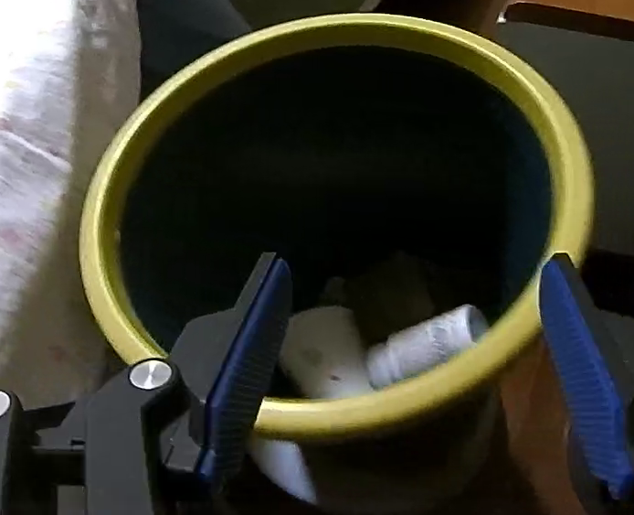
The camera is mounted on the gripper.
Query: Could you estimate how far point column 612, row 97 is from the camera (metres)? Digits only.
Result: 0.507
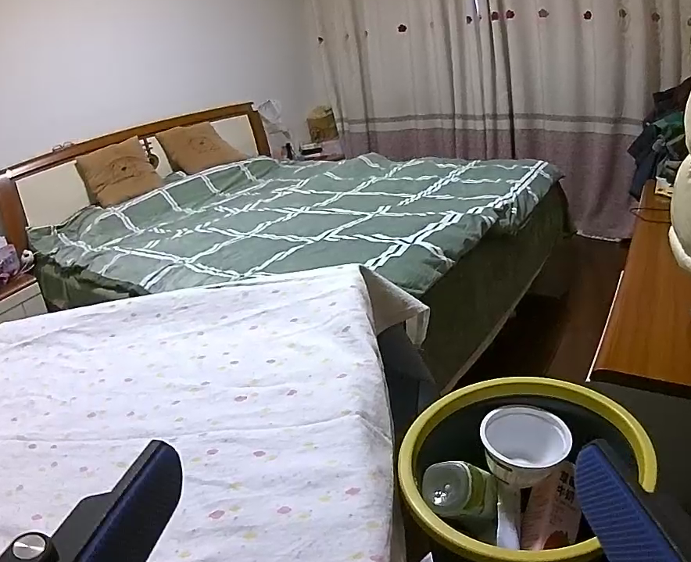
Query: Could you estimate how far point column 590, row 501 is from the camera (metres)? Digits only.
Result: 0.096
